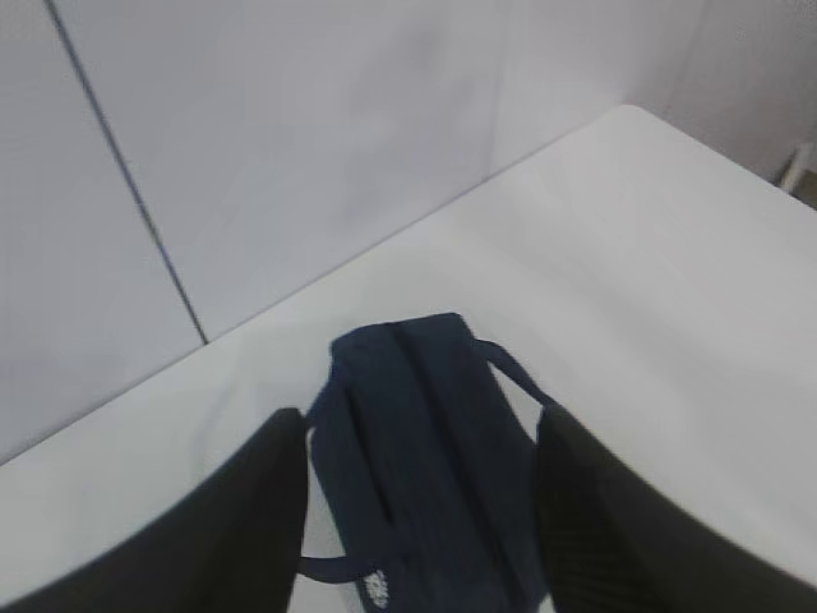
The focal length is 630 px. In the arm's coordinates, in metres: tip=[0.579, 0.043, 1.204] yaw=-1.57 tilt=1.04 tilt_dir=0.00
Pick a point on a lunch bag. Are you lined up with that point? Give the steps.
Lunch bag: pixel (421, 460)
Where the gripper would land if lowered straight down: below the image
Offset right in the image ≈ 0.002 m
Offset up in the image ≈ 0.108 m
Image right, in the arm's axes = (cos(yaw), sin(yaw)) = (cos(-1.57), sin(-1.57)) = (0.001, -1.000)
Image up, in the arm's axes = (-sin(yaw), cos(yaw)) = (1.000, 0.001)
Move = offset right × image right + offset up × image up = 0.002 × (0.001, -1.000) + 0.108 × (1.000, 0.001) = (0.108, -0.002) m
Target = tip + move = (0.579, 0.043) + (0.108, -0.002) = (0.687, 0.041) m
Distance to move = √(0.108² + (-0.002)²) = 0.108 m
Lined up (within 0.02 m)? 0.108 ≥ 0.02, so no
